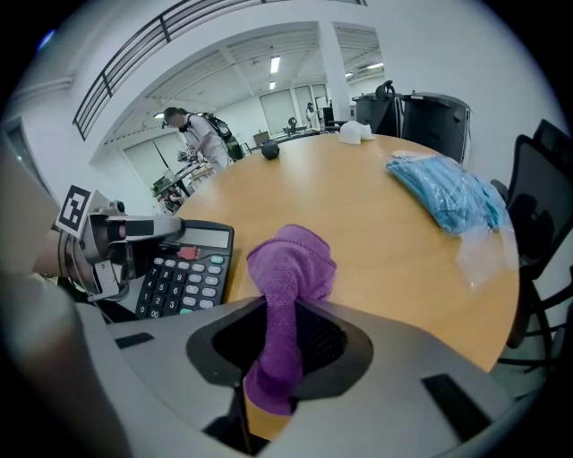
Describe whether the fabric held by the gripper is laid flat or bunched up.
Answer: It is bunched up where the gripper pinches it.
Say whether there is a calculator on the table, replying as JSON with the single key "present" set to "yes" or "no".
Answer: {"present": "yes"}
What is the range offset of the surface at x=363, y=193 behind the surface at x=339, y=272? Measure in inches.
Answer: 3.1 in
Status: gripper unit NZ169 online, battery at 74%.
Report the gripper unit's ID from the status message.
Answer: NZ169
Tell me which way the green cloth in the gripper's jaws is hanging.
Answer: The cloth in the gripper's jaws is purple, not green, and it hangs down between them.
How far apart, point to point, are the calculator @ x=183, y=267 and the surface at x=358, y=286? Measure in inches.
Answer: 7.7 in
